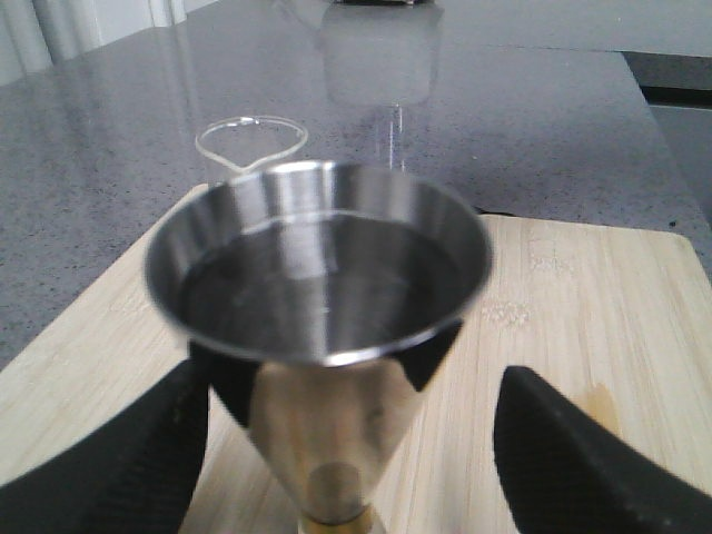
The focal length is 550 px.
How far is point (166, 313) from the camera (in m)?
0.07
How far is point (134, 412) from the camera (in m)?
0.09
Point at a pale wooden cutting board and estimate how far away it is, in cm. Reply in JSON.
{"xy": [602, 308], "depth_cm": 23.7}
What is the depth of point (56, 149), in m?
0.43
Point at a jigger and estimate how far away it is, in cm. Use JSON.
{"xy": [319, 283], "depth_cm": 9.8}
